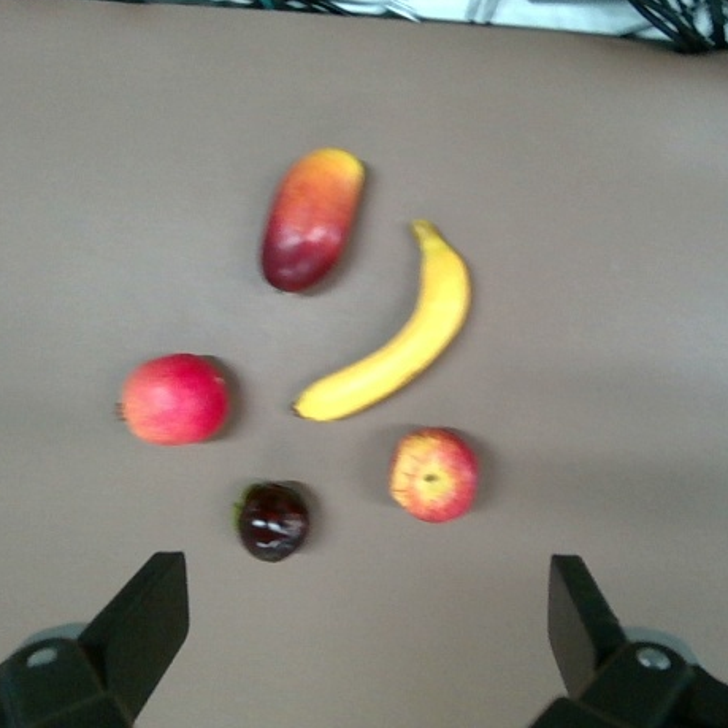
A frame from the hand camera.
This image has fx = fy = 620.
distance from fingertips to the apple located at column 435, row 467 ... 30.1 cm
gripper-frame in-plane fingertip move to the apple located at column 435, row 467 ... 3.2 cm to the right, 4.9 cm down
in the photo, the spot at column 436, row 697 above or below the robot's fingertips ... below
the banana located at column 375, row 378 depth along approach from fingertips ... 32.6 cm
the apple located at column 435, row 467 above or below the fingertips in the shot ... above
